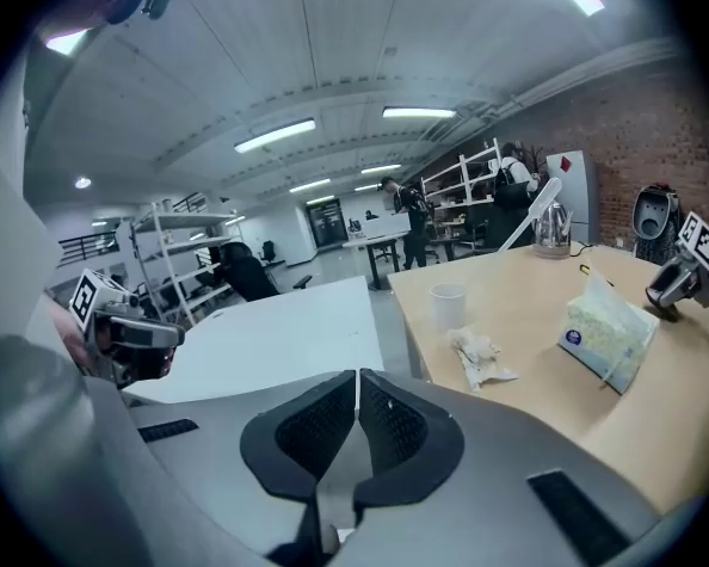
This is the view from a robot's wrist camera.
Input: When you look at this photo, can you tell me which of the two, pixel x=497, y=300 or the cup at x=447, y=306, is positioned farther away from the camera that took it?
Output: pixel x=497, y=300
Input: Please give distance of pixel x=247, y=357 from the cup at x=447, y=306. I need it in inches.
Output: about 17.5 inches
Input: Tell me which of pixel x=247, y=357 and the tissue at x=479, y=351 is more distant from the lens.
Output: pixel x=247, y=357
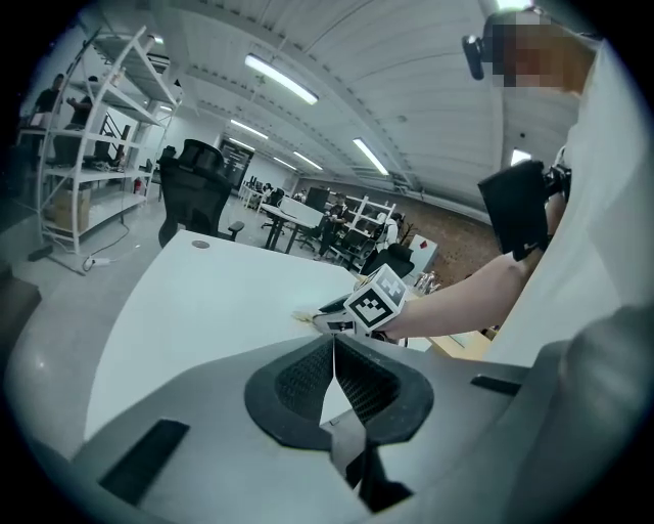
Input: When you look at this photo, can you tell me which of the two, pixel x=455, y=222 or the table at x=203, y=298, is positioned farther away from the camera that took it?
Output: pixel x=455, y=222
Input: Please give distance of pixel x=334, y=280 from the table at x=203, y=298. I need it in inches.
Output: about 19.3 inches
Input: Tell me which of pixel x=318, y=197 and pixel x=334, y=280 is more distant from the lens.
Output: pixel x=318, y=197
